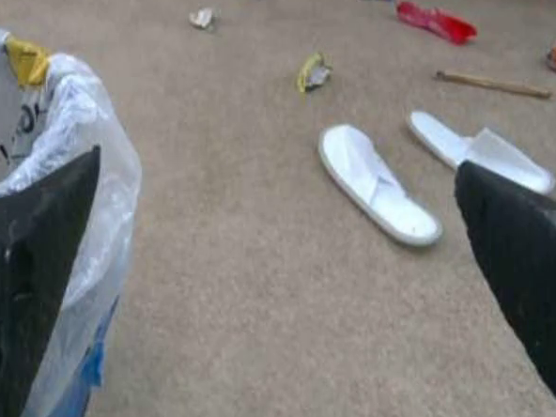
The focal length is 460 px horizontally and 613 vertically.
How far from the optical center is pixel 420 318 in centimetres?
63.1

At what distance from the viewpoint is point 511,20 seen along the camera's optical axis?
1.405 meters

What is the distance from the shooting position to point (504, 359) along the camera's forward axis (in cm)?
60.3

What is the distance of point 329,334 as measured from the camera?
0.595 metres

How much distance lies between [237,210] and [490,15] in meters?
1.086

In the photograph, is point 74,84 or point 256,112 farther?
point 256,112

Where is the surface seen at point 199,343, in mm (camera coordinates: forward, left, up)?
(564, 99, -125)

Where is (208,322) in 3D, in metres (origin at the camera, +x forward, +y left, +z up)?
(0.584, 0.090, -0.109)

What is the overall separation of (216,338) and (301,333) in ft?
0.358

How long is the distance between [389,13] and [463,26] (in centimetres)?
21.6

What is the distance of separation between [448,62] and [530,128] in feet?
0.827

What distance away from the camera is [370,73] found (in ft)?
3.536

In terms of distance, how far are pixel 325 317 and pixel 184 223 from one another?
0.240 meters

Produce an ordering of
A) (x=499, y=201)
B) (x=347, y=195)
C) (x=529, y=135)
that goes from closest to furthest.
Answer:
1. (x=499, y=201)
2. (x=347, y=195)
3. (x=529, y=135)

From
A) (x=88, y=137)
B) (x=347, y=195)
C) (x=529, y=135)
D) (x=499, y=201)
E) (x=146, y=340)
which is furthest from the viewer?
(x=529, y=135)

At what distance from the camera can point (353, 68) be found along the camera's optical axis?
3.581ft

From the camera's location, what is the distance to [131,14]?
1178mm

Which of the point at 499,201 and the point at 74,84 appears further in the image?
the point at 74,84

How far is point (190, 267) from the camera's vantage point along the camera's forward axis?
0.640 meters

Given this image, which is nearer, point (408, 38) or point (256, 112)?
point (256, 112)

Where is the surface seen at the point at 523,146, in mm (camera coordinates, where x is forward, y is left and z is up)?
(942, -489, 95)

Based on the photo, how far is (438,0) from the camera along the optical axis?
1463 mm

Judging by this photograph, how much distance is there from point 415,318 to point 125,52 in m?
0.779
